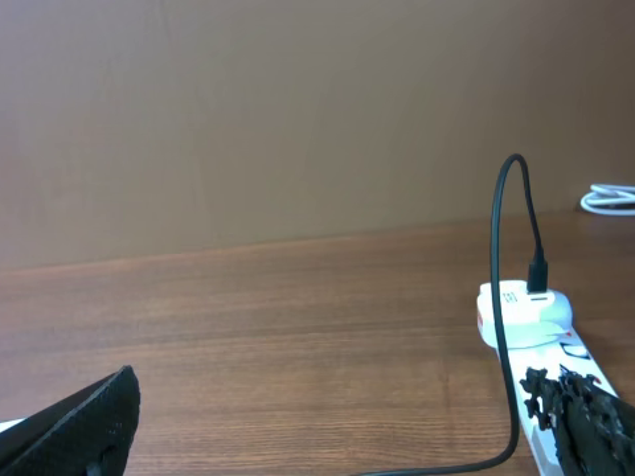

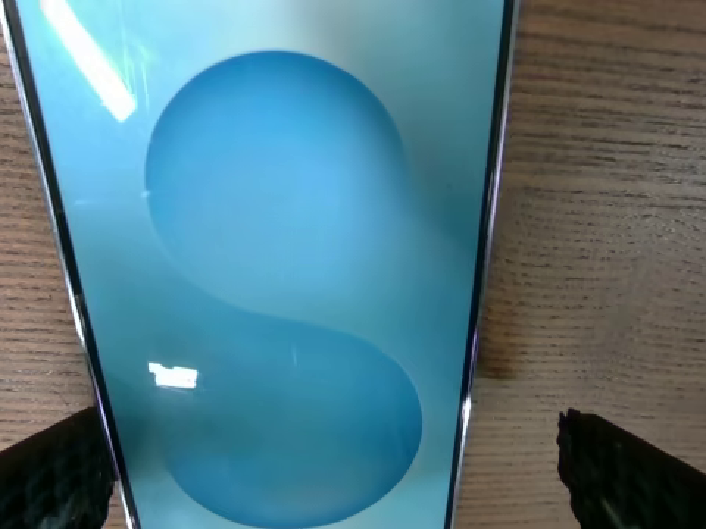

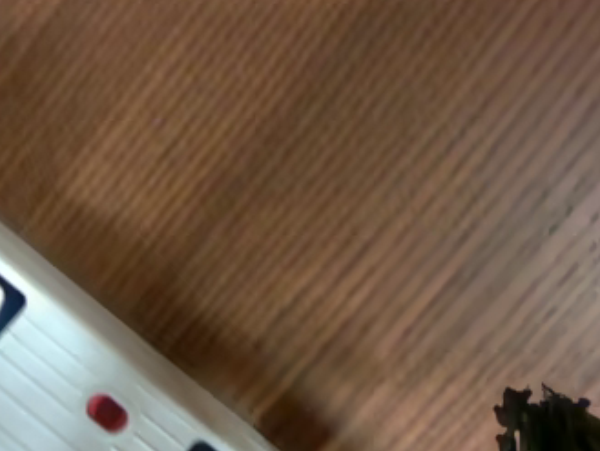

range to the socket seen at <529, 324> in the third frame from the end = 31 cm
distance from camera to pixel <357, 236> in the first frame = 63 cm
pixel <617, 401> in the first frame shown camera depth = 7 cm
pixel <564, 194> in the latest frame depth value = 13 cm
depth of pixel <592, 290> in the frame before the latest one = 10 cm
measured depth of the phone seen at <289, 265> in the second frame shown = 9 cm
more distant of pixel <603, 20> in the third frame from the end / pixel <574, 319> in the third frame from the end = pixel <603, 20> in the third frame from the end
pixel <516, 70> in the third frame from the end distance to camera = 53 cm
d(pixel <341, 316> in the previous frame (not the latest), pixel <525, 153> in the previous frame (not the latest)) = 5 cm
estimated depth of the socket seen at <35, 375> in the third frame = 10 cm
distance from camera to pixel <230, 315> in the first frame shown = 49 cm
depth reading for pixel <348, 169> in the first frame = 61 cm
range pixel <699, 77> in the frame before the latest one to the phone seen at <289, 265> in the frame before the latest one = 8 cm
